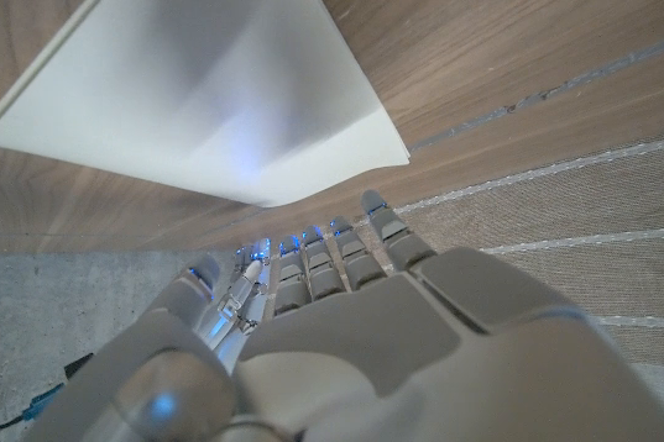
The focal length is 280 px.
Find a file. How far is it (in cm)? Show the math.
Pixel: (191, 91)
Endpoints: (0, 102), (380, 102)
Size in pixels = 380 - 0 = 380 px
Physical size ≈ 24.5 cm
Distance = focal length × physical size / size in pixels = 280 × 24.5 / 380 = 18.1 cm
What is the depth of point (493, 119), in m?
0.263
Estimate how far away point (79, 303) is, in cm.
69.1
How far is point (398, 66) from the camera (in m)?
0.176
